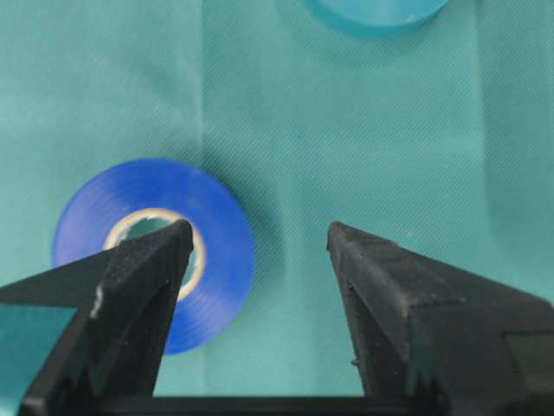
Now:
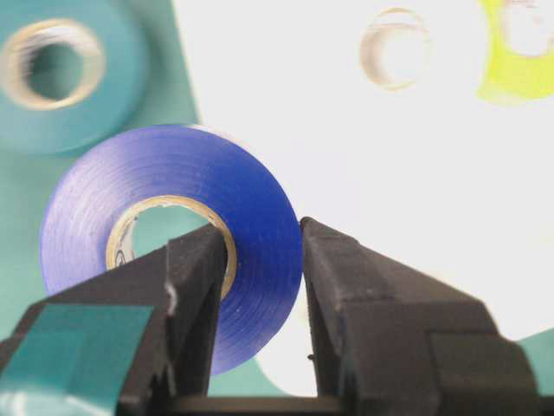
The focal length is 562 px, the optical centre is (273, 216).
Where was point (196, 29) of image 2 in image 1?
out of view
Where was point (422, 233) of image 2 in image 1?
out of view
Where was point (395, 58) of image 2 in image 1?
out of view
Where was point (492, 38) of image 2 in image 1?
out of view
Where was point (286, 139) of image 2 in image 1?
out of view
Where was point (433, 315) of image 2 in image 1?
on the gripper
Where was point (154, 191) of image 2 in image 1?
moved
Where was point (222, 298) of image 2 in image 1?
moved
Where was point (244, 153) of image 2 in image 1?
moved
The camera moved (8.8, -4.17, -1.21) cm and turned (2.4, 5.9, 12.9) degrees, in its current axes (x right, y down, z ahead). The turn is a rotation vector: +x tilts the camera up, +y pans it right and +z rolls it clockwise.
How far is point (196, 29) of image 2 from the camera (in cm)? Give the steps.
Same point in image 1: out of view, so can't triangulate
Estimated depth ≈ 25.6 cm
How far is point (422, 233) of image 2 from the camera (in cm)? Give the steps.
Same point in image 1: out of view, so can't triangulate
Estimated depth ≈ 27.1 cm
